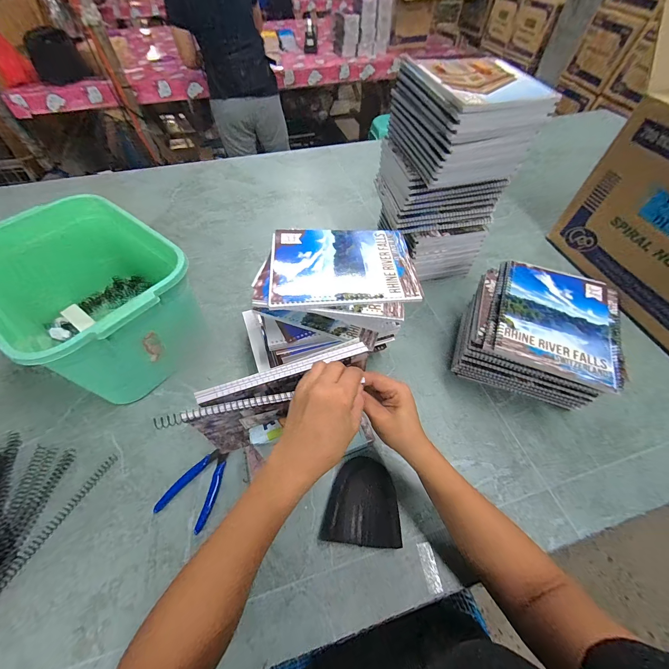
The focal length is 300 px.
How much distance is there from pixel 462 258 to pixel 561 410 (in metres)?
0.338

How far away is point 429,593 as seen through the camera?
1.215 ft

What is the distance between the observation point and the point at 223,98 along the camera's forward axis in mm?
1600

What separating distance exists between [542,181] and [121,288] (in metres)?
1.322

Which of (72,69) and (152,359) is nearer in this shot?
(152,359)

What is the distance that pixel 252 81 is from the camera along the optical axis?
1.595 metres

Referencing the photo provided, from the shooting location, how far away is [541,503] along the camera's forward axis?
0.430 meters

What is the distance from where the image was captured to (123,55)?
1.869 metres

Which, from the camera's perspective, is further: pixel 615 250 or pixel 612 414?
pixel 615 250

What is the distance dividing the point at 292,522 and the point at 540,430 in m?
0.412

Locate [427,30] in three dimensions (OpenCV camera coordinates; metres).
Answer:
(0.623, -2.046, 2.007)

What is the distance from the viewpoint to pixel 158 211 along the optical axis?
824 mm

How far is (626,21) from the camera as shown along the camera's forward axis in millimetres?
1713

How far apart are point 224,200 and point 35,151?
1.719 metres

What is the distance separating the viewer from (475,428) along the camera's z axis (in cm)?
48.5

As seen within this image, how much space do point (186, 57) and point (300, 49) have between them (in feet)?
2.785

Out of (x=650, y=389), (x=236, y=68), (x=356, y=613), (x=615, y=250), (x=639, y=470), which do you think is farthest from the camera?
(x=236, y=68)

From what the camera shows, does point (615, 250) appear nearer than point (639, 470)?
No

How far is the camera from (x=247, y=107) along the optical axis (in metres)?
1.590

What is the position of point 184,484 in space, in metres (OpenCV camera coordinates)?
(-0.222, 0.222, 0.442)

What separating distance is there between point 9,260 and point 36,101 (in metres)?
1.855

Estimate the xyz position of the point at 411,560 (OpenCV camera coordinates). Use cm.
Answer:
(10.0, 29.3, 38.8)

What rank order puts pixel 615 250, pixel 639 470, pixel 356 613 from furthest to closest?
pixel 615 250, pixel 639 470, pixel 356 613
